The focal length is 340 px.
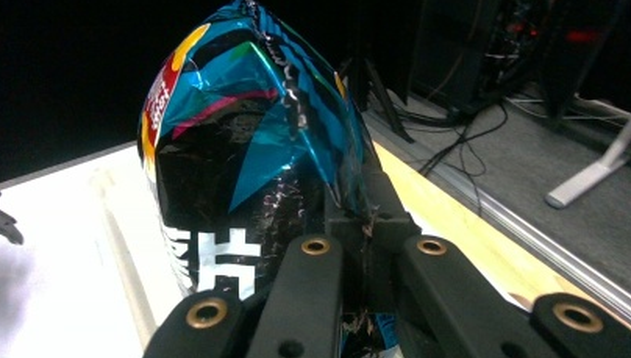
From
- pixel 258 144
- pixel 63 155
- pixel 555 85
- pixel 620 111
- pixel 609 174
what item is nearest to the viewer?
pixel 258 144

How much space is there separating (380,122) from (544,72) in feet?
2.687

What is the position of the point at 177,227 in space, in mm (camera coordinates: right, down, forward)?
(-43, 15, 107)

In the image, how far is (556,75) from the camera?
1.468 m

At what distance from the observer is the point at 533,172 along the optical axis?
4.525 ft

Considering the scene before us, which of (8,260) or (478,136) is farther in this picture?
(478,136)

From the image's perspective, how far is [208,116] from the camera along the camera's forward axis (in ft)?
0.312

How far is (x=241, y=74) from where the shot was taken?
0.093 m

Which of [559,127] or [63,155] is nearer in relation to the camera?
[63,155]

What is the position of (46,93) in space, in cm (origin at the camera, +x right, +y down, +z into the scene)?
(-74.4, -23.7, 93.8)

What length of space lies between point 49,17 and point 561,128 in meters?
1.988

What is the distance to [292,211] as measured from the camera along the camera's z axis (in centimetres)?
9.7

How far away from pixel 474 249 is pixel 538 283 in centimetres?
7.7

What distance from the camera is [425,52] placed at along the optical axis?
148.2 cm

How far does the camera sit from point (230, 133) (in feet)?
0.313

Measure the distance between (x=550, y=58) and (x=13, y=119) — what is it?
81.40 inches

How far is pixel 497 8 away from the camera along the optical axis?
1.225m

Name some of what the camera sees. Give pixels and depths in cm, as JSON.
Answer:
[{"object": "chip bag", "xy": [239, 147], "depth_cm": 9.6}]
